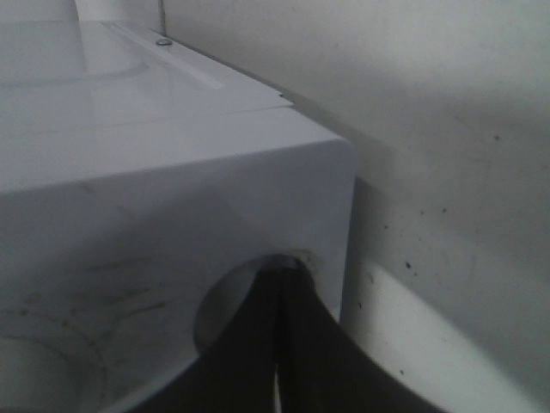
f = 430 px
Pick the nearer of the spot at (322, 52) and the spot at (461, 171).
the spot at (461, 171)
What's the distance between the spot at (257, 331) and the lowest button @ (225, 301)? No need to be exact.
approximately 3 centimetres
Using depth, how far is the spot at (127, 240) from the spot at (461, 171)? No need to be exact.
approximately 8 centimetres
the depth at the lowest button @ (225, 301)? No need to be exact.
approximately 11 centimetres
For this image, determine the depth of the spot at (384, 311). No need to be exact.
approximately 14 centimetres
